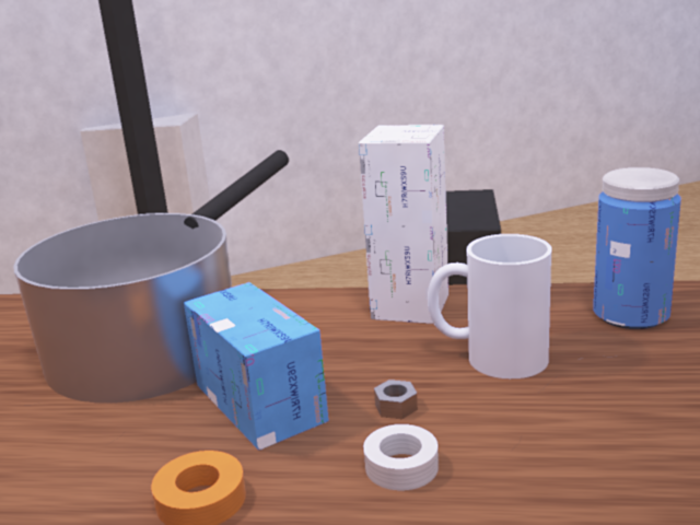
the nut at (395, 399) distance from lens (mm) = 634
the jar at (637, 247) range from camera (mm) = 716
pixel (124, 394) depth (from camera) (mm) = 689
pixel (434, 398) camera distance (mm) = 663
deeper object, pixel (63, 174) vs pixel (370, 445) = pixel (63, 174)
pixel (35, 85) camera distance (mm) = 2642
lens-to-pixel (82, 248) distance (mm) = 814
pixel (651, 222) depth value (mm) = 705
